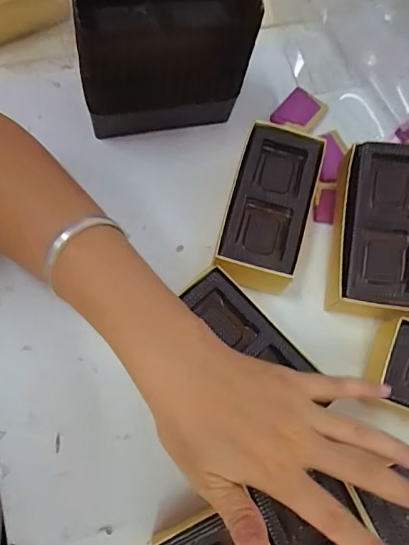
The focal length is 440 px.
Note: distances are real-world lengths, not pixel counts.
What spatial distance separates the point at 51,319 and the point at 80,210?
0.089 m

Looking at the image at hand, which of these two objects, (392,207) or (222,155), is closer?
(392,207)

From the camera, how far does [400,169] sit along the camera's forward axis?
329mm

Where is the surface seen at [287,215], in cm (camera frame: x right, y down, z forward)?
(5.6, -3.7, 32.8)

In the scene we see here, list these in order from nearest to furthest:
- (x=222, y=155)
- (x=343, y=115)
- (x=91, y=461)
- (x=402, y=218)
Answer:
(x=91, y=461)
(x=402, y=218)
(x=222, y=155)
(x=343, y=115)

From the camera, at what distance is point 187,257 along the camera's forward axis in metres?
0.336

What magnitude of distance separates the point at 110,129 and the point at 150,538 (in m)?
0.296

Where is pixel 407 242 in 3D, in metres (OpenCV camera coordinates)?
(0.133, -0.016, 0.317)

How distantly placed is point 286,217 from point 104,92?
6.04 inches

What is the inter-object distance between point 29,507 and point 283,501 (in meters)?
0.156

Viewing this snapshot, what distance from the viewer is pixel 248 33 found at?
0.328 meters

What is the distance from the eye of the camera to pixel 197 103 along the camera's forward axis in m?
0.353

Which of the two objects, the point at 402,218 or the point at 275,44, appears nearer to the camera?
the point at 402,218

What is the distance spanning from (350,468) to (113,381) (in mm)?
154

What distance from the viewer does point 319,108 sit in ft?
1.306

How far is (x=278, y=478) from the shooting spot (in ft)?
0.694

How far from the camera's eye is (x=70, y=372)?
0.929 feet

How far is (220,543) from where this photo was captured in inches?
8.96

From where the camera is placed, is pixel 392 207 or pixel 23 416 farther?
pixel 392 207

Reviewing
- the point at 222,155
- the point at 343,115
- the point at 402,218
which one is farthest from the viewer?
the point at 343,115

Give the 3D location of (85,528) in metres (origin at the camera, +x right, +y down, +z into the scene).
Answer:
(-0.074, 0.159, 0.241)

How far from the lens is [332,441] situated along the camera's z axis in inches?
8.91

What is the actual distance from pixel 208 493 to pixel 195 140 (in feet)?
0.907
